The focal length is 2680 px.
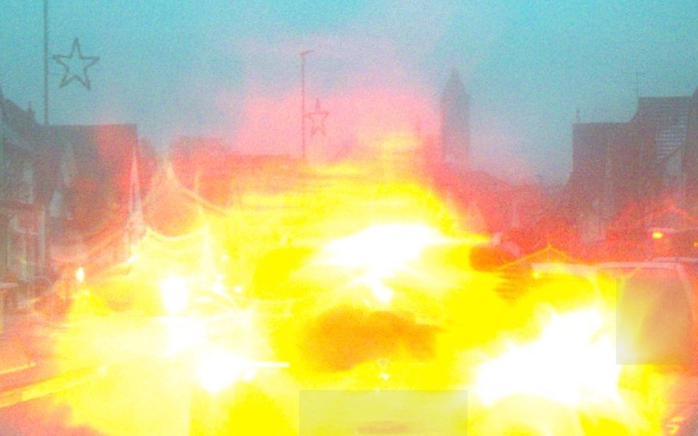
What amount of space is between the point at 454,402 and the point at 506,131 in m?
1.17

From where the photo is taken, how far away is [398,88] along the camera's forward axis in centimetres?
1127

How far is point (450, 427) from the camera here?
11340mm

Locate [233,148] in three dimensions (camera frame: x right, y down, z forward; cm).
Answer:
(-49, -29, 1139)

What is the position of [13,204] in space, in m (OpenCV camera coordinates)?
(-7.43, -0.30, 59.21)

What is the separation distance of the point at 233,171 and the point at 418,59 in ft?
2.97

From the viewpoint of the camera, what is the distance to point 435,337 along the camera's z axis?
37.1 ft

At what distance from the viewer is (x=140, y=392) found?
11.3 metres

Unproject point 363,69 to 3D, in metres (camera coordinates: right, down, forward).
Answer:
(0.06, -0.62, 11.30)

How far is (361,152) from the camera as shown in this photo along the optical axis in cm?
1124

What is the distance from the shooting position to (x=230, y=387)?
37.7 feet

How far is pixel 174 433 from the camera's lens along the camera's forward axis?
37.0ft

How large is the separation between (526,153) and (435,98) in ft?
1.48

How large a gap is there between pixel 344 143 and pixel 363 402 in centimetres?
109

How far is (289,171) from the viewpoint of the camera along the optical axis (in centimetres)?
1128

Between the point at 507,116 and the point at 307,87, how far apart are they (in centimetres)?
88

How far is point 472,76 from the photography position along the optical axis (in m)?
11.2

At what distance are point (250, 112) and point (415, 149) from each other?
0.71 meters
